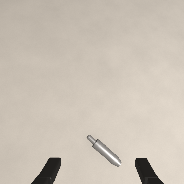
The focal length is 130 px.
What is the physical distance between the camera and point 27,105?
0.156 meters

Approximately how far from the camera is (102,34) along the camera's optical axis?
195mm

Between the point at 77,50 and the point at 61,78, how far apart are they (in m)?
0.047

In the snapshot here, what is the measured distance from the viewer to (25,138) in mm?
146

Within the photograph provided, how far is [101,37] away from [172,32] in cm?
12.1

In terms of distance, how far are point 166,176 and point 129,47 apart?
17.2cm

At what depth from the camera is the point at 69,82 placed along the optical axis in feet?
0.554

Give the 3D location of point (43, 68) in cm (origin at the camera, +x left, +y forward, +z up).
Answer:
(6.0, 17.1, 2.9)

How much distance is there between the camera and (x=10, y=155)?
0.140 m

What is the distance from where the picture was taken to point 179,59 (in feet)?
0.647

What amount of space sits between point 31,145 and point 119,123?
0.323 feet

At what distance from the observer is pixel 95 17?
203 millimetres

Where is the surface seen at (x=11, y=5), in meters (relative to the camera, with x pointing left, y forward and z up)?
(0.111, 0.193, 0.120)

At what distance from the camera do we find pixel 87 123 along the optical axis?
0.512 feet

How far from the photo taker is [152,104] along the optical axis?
171 mm

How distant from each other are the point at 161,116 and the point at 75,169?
0.120 m

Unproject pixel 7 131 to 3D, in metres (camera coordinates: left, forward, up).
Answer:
(0.088, 0.146, -0.041)
